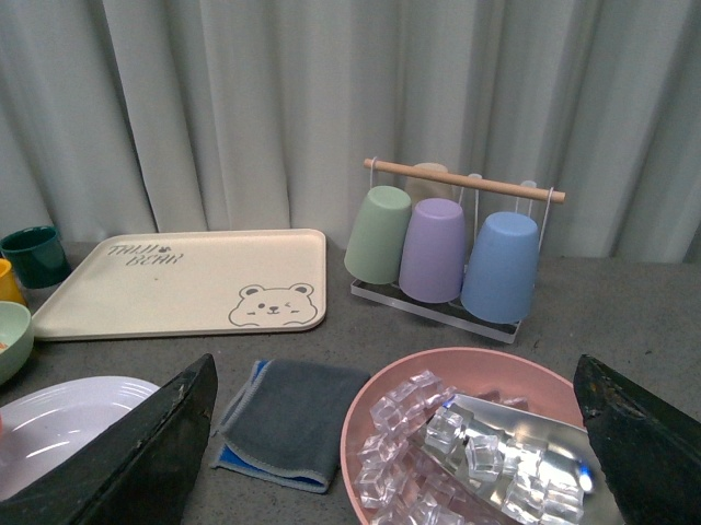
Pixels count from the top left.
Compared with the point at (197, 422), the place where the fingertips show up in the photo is higher.
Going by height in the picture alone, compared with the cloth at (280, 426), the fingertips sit higher.
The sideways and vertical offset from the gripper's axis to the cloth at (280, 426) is 7.6 cm left and 26.9 cm down.
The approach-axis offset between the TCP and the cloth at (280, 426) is 20.8 cm.
